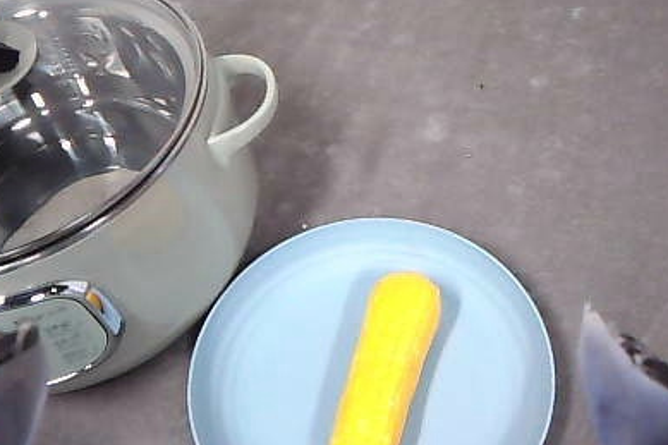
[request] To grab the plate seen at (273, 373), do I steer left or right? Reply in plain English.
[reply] Measured against the claw, the plate seen at (273, 373) lies left.
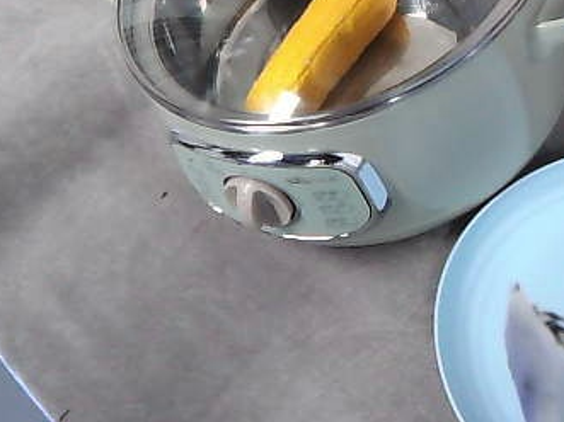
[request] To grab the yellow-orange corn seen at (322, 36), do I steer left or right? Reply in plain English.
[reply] Measured against the claw, the yellow-orange corn seen at (322, 36) lies right.
